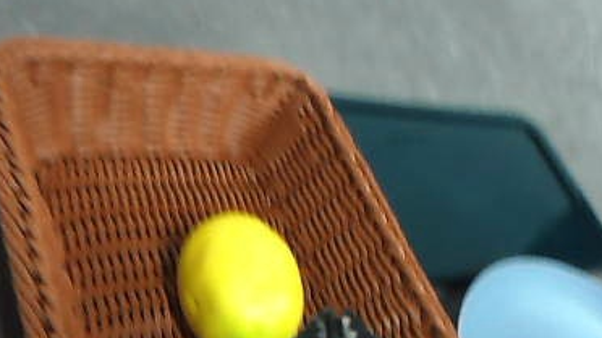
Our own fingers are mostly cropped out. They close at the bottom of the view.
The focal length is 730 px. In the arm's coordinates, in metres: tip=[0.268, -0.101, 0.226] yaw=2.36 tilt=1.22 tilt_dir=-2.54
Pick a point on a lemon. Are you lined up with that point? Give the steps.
Lemon: at (240, 288)
Spot straight below the gripper: below the picture
Gap right in the picture ≈ 0.026 m
Gap up in the picture ≈ 0.127 m
Picture right, in the arm's axes = (cos(yaw), sin(yaw)) = (cos(2.36), sin(2.36)) = (-0.710, 0.704)
Picture up, in the arm's axes = (-sin(yaw), cos(yaw)) = (-0.704, -0.710)
Move = gap right * picture right + gap up * picture up = 0.026 * (-0.710, 0.704) + 0.127 * (-0.704, -0.710) = (-0.108, -0.072) m
Target = tip + move = (0.268, -0.101) + (-0.108, -0.072) = (0.160, -0.173) m
Length of the move = sqrt((-0.108)^2 + (-0.072)^2) = 0.130 m
Lined up (within 0.02 m)? 0.130 >= 0.02, so no
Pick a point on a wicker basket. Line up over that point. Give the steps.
Wicker basket: at (50, 170)
Spot straight below the gripper: below the picture
Gap right in the picture ≈ -0.069 m
Gap up in the picture ≈ 0.202 m
Picture right, in the arm's axes = (cos(yaw), sin(yaw)) = (cos(2.36), sin(2.36)) = (-0.710, 0.704)
Picture up, in the arm's axes = (-sin(yaw), cos(yaw)) = (-0.704, -0.710)
Move = gap right * picture right + gap up * picture up = -0.069 * (-0.710, 0.704) + 0.202 * (-0.704, -0.710) = (-0.093, -0.192) m
Target = tip + move = (0.268, -0.101) + (-0.093, -0.192) = (0.175, -0.293) m
Length of the move = sqrt((-0.093)^2 + (-0.192)^2) = 0.213 m
Lined up before moving (within 0.02 m)? 0.213 >= 0.02, so no
